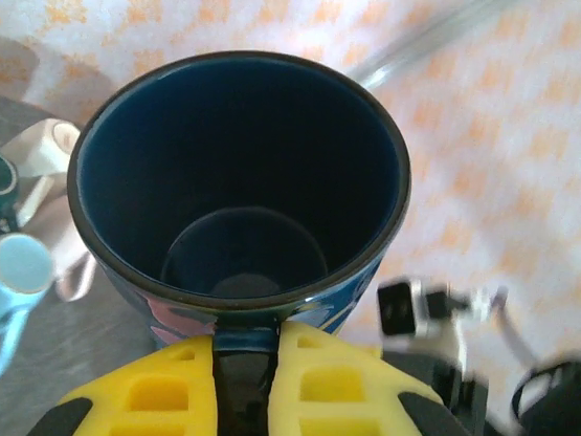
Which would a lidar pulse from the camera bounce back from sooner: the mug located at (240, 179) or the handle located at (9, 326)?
The mug
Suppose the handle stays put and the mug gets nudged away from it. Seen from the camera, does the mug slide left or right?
Right
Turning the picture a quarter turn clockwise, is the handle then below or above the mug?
Above
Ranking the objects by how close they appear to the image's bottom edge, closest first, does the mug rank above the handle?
No
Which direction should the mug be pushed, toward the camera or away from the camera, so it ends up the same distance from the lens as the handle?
Away from the camera
